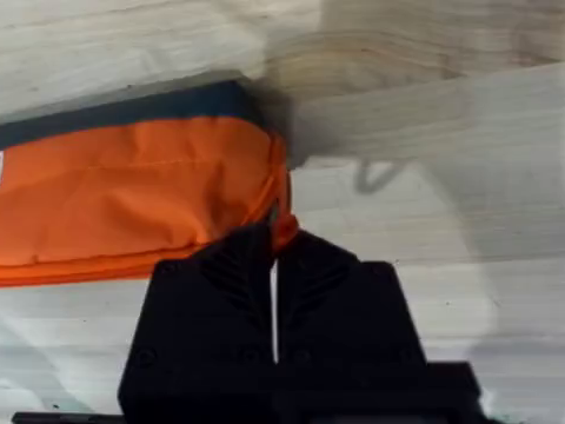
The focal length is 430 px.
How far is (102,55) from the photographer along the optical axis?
0.232 m

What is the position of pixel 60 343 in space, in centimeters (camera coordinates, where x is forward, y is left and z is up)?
(44.2, 23.0, -13.6)

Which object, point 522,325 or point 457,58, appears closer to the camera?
point 457,58

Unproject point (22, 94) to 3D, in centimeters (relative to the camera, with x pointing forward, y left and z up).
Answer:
(25.4, 15.6, 7.1)

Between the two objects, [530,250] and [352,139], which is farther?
[530,250]

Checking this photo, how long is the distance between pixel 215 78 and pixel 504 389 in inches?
14.57

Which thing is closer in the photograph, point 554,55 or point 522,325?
point 554,55

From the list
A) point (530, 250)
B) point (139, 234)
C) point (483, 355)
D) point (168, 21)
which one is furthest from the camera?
point (483, 355)

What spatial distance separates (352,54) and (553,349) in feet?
0.965

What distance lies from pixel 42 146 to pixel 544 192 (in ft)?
0.931

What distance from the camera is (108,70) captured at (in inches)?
9.35

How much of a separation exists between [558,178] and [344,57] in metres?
0.143

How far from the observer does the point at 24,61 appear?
0.240 m

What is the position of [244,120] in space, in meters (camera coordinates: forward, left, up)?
(0.212, 0.019, 0.045)

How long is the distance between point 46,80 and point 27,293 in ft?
0.754

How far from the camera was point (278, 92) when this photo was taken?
0.769ft

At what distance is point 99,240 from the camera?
19.5cm

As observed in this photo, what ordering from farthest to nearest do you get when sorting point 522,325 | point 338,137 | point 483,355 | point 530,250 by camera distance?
1. point 483,355
2. point 522,325
3. point 530,250
4. point 338,137

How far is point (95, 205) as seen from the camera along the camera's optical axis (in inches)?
7.81

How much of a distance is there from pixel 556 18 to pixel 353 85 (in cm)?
9.4

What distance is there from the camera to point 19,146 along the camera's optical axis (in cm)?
23.3

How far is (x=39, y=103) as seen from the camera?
0.842ft

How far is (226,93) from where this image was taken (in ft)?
0.725
